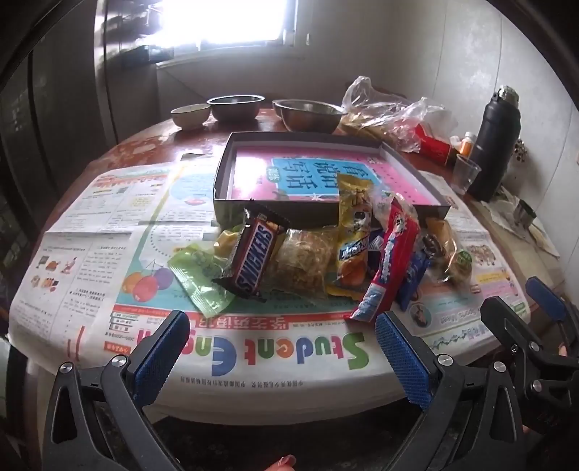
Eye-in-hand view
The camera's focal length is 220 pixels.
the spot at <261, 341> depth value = 15.3 centimetres
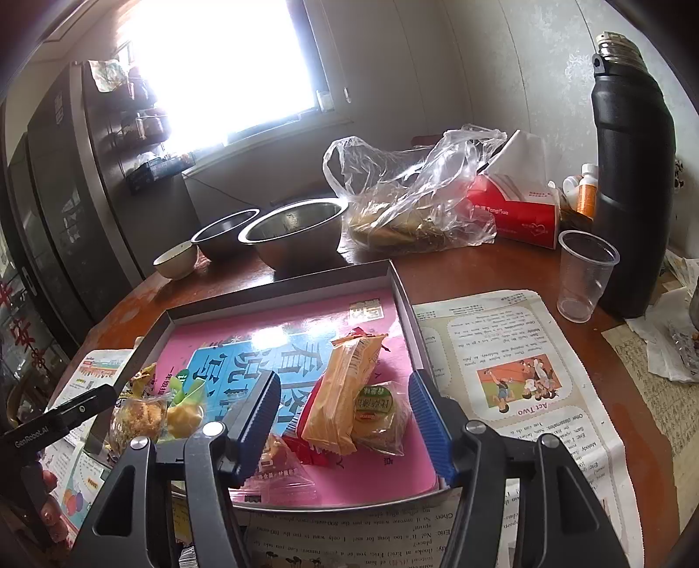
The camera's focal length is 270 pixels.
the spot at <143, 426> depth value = 13.4 centimetres
